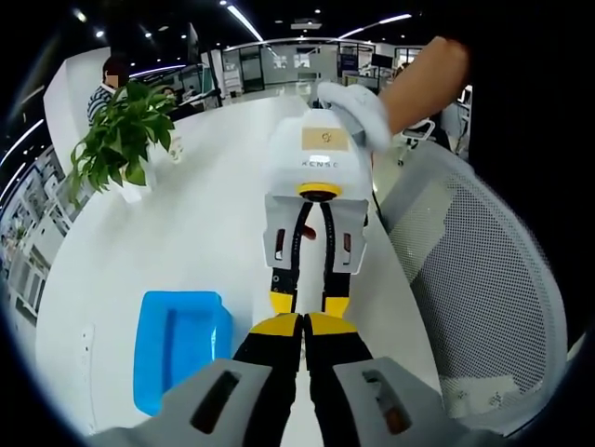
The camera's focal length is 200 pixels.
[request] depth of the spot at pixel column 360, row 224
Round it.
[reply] 16 centimeters
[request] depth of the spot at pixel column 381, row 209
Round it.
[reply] 34 centimeters
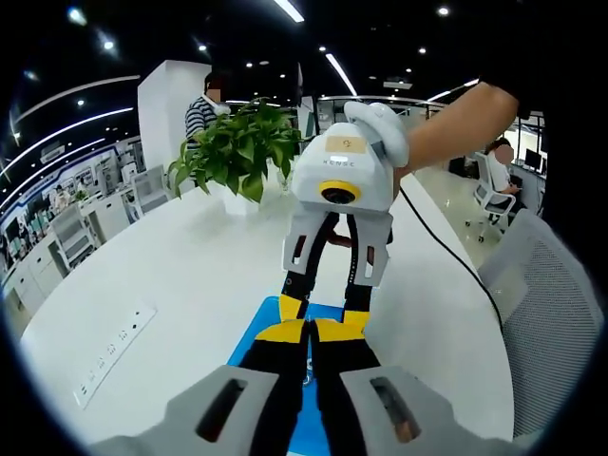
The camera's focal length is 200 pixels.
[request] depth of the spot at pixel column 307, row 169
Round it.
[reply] 12 centimeters
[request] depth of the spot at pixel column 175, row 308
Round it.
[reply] 27 centimeters
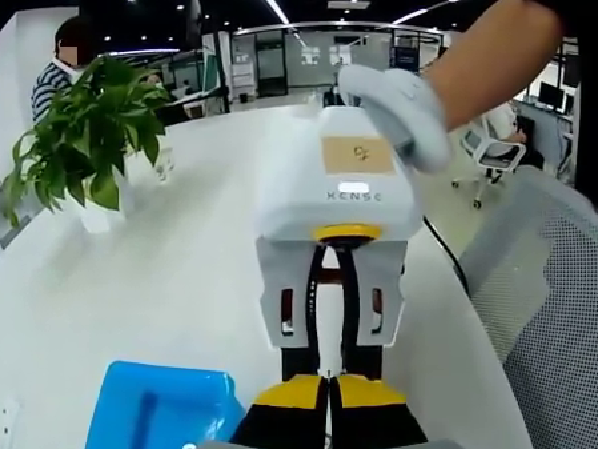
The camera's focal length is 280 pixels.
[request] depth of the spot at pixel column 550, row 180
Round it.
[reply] 20 centimeters
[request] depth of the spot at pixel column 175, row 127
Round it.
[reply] 144 centimeters
